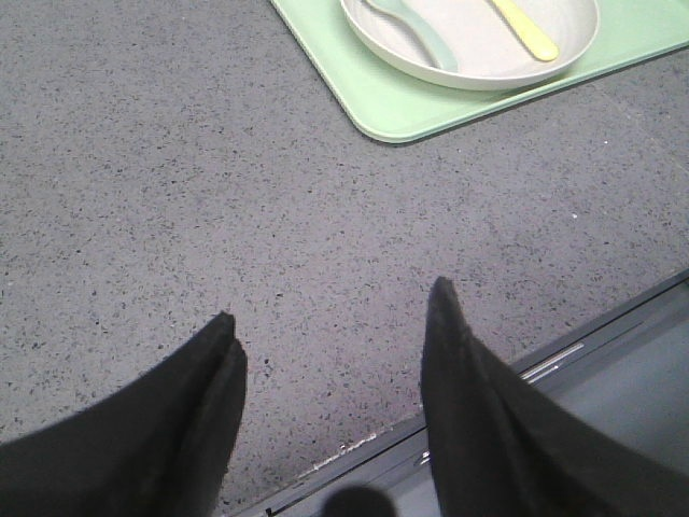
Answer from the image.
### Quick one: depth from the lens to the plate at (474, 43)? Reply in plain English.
The depth is 45.7 centimetres.

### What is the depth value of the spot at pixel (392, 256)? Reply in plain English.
About 34.2 centimetres from the camera.

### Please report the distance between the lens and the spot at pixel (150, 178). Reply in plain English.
I'd say 36.6 centimetres.

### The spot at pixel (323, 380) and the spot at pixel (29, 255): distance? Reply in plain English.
19.8 centimetres

